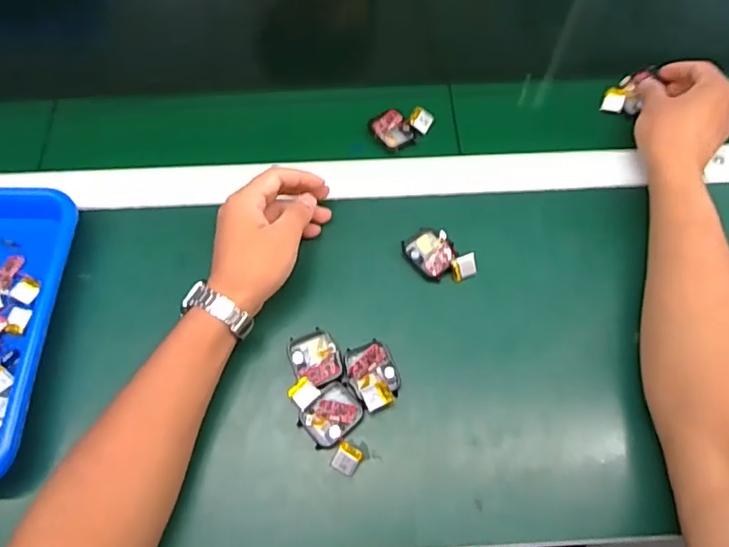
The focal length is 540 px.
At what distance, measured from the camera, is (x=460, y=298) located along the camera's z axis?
1.519 ft

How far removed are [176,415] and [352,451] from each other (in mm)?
129

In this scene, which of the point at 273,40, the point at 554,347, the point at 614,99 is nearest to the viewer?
the point at 554,347

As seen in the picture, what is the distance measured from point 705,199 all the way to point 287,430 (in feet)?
1.236

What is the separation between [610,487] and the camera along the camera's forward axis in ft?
1.303

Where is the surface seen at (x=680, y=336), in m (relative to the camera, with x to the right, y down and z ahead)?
(0.232, 0.046, 0.400)

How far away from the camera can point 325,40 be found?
3.597ft

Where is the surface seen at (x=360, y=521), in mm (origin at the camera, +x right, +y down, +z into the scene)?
(-3, 181, 398)

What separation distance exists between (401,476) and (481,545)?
7.2cm

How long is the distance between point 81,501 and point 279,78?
0.950 m

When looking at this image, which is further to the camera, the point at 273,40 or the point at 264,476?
the point at 273,40

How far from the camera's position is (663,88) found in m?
0.513

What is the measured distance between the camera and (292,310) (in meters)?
0.452

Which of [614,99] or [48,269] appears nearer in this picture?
[48,269]

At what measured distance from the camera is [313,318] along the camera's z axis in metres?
0.451

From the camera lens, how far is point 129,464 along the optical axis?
0.350 meters

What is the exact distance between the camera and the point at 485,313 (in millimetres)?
461

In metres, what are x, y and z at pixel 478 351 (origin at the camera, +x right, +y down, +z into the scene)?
(0.094, 0.064, 0.448)

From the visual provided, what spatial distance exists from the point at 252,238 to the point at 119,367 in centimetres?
17.3

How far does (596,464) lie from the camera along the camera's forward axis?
409 mm

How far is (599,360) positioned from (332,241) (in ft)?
0.799

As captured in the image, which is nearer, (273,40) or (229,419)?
(229,419)

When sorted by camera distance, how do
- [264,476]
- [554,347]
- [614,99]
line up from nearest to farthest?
1. [264,476]
2. [554,347]
3. [614,99]
